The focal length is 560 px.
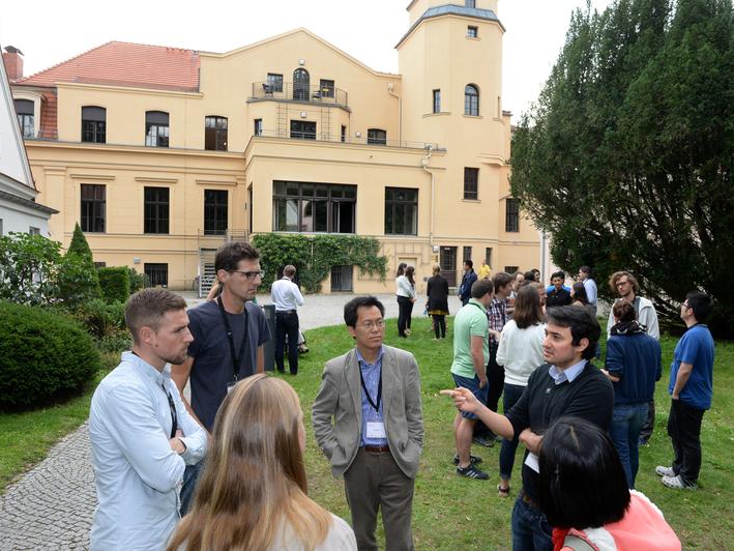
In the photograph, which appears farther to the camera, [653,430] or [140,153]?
[140,153]

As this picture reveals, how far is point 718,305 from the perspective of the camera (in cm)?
1409

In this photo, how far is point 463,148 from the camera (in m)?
33.9

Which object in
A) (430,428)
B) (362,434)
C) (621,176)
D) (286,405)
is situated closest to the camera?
(286,405)

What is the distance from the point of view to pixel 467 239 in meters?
33.9

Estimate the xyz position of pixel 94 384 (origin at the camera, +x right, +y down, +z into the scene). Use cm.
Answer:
(-489, 197, 1016)

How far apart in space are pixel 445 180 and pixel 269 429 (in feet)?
108

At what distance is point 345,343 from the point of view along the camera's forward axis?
14.8 metres

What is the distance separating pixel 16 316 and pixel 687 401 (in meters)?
8.95

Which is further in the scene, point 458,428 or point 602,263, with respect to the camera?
point 602,263

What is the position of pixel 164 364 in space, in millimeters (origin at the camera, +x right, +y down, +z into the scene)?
(-1042, 455, 2894)

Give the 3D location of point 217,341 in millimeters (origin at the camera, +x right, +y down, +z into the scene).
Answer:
(-1030, 455, 3886)

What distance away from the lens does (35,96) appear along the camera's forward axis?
113ft

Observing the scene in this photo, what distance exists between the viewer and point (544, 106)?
56.2 feet

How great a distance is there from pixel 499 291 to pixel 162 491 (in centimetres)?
574

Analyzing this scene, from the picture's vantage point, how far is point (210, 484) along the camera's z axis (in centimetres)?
177

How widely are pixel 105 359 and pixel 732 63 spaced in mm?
14890

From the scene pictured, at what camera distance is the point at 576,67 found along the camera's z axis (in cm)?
1552

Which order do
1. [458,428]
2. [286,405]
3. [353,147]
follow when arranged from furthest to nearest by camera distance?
[353,147] > [458,428] > [286,405]

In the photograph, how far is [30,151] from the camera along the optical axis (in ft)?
109

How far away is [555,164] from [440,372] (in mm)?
7838

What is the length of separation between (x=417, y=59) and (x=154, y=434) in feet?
120
